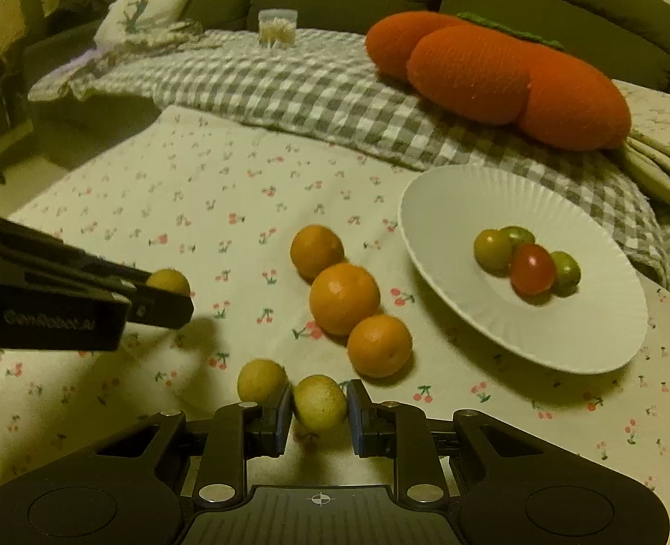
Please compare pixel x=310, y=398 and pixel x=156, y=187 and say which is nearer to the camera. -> pixel x=310, y=398
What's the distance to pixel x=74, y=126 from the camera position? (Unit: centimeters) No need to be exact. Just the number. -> 73
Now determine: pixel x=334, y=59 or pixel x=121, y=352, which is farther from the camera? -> pixel x=334, y=59
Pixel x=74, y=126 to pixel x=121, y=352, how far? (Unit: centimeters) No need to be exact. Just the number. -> 92
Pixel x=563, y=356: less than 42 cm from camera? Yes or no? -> yes
